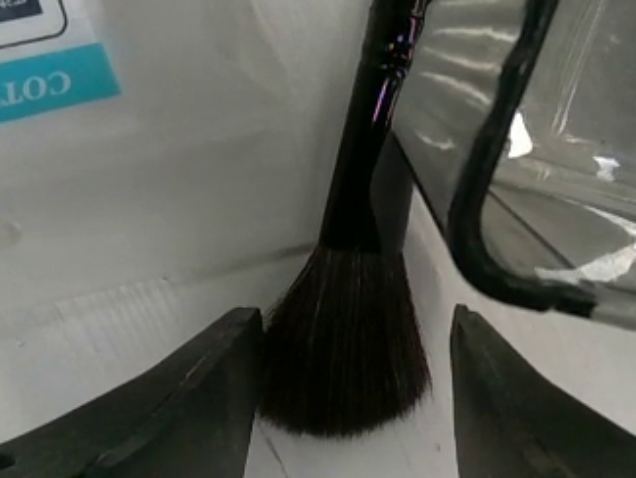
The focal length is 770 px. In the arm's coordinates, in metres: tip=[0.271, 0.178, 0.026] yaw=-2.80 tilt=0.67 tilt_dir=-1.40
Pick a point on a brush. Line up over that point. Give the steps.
Brush: at (343, 349)
Spot straight below the gripper: (350, 316)
Gap right in the image ~ -0.001 m
Gap up in the image ~ -0.007 m
Image right, in the arm's axes = (cos(yaw), sin(yaw)) = (cos(-2.80), sin(-2.80)) = (-0.942, -0.335)
Image up, in the arm's axes = (-sin(yaw), cos(yaw)) = (0.335, -0.942)
Move = gap right * image right + gap up * image up = -0.001 * (-0.942, -0.335) + (-0.007) * (0.335, -0.942) = (-0.001, 0.007) m
Goal = tip + move = (0.271, 0.178) + (-0.001, 0.007) = (0.270, 0.185) m
Length of the move = sqrt((-0.001)**2 + 0.007**2) = 0.007 m
Lined up already (within 0.02 m)? 0.007 < 0.02, so yes
